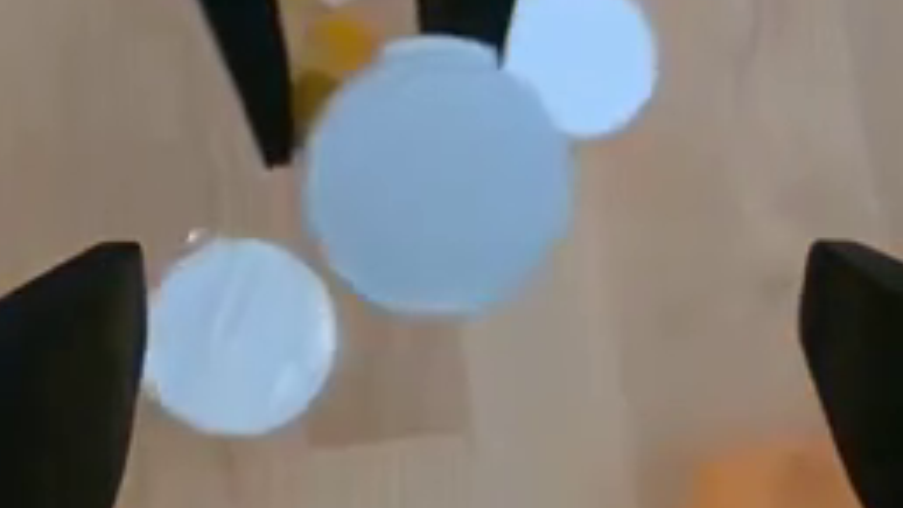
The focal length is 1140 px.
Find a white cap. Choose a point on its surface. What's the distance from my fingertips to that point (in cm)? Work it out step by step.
Where the fingertips would meet: at (470, 284), depth ≈ 10.9 cm
White cap: at (243, 341), depth ≈ 26.2 cm
Ahead = object depth - fingertip depth = 26.2 - 10.9 = 15.3 cm
Right of the fingertips ≈ -3.8 cm
Down from the fingertips ≈ 3.9 cm
Distance = √(ahead² + right² + down²) = √(15.3² + (-3.8)² + 3.9²) = 16.2 cm
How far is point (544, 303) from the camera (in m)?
0.34
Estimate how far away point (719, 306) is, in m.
0.35
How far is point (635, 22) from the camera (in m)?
0.29
